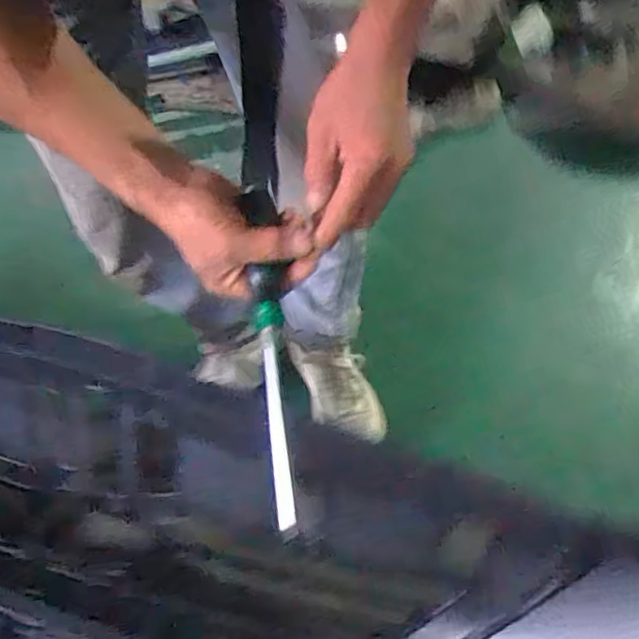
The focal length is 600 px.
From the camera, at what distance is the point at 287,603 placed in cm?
80.5

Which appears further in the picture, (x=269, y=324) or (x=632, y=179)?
(x=632, y=179)

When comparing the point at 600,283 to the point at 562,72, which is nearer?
the point at 600,283

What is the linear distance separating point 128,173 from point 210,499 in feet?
1.887

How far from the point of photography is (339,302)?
0.853 meters

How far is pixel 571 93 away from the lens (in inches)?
56.60

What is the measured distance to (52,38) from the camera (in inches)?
17.16

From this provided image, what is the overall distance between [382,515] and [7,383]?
0.588m

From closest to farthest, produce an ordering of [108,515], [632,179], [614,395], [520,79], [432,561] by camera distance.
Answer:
1. [432,561]
2. [108,515]
3. [614,395]
4. [632,179]
5. [520,79]

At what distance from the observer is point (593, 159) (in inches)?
54.37

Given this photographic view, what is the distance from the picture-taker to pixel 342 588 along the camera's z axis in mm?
819

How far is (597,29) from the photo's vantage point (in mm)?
1432

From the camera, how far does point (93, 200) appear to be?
63.0 centimetres

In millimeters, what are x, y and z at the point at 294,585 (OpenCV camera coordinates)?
(-34, 368, 823)

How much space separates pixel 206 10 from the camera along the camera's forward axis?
0.587 metres

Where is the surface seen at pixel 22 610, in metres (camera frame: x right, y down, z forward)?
(-0.439, 0.430, 0.881)

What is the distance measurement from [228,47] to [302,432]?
1.939ft

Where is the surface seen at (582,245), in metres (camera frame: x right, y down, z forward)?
(0.560, -0.157, 1.268)

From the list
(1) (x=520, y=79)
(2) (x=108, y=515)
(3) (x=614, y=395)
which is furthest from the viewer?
(1) (x=520, y=79)

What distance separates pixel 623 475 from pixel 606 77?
36.56 inches

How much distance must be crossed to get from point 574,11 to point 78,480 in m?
1.535

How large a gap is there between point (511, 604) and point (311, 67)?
0.681m

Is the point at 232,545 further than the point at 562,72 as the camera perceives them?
No
